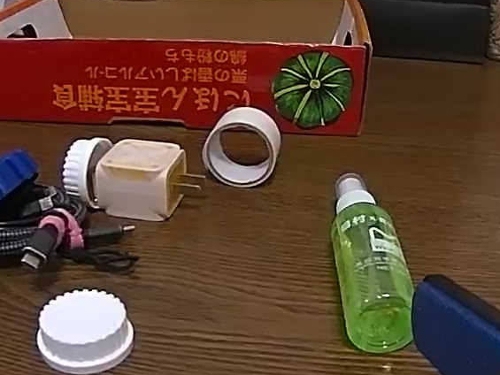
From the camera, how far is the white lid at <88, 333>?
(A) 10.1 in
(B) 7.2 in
(A)
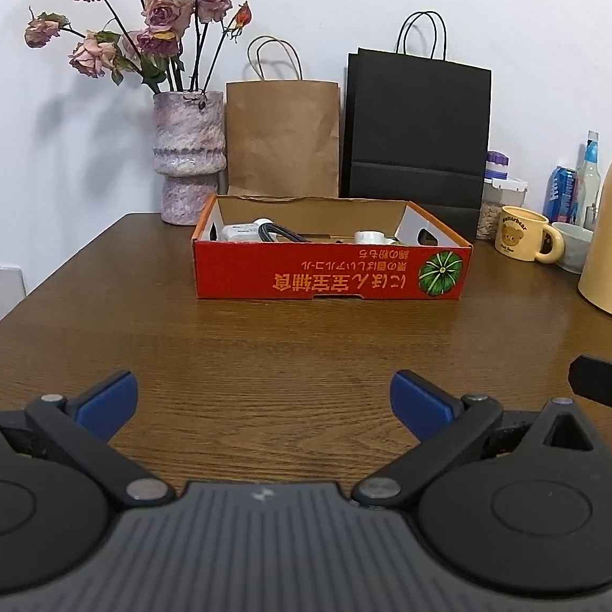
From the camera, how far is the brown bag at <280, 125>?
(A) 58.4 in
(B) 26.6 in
(B)
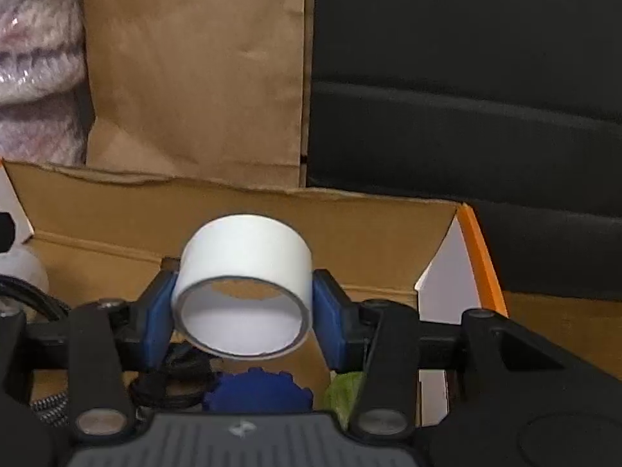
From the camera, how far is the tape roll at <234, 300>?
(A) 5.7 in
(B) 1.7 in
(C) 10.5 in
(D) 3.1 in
(A)
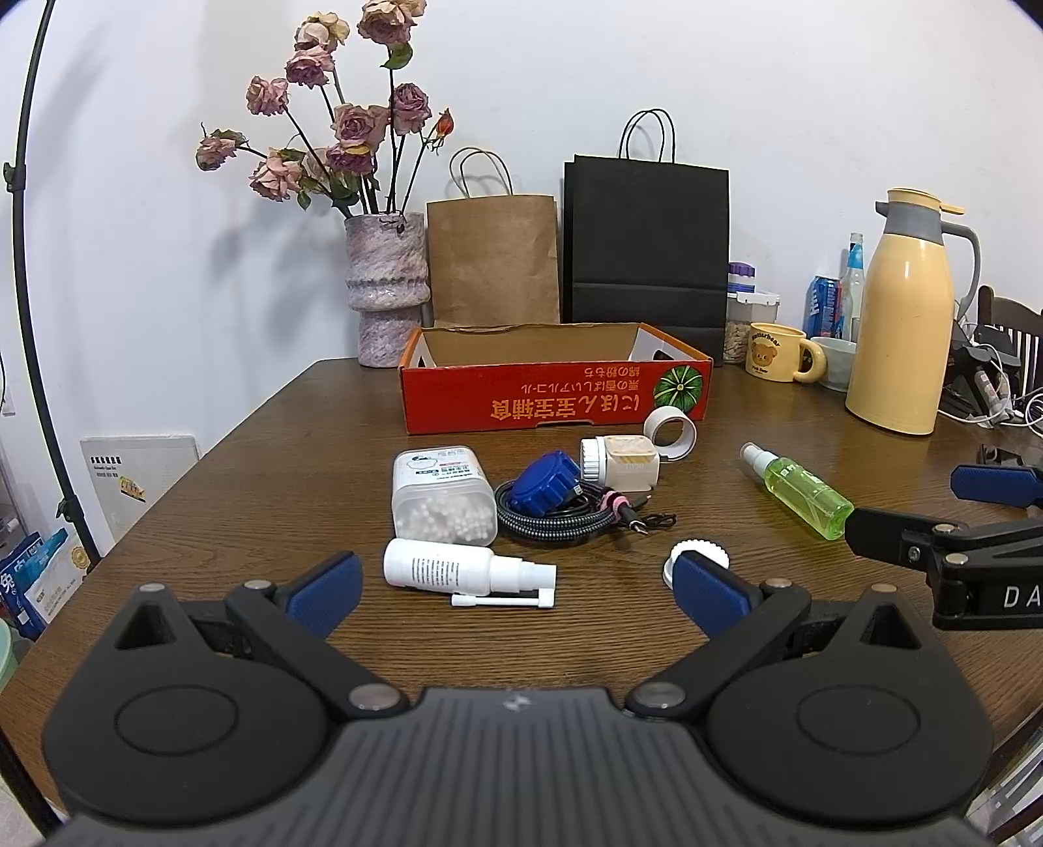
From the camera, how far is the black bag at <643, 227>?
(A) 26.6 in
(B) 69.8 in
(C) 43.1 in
(A)
